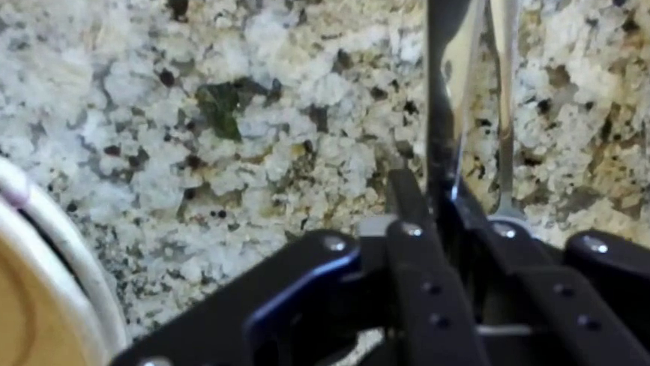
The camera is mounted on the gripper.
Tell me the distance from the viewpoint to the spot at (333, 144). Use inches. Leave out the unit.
9.4
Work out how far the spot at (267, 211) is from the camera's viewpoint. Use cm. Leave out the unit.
25.1
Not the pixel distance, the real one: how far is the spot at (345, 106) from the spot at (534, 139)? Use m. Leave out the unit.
0.088
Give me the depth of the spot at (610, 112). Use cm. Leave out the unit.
24.2
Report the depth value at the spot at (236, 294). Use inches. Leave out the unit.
4.0
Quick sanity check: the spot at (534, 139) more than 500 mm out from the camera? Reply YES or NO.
NO
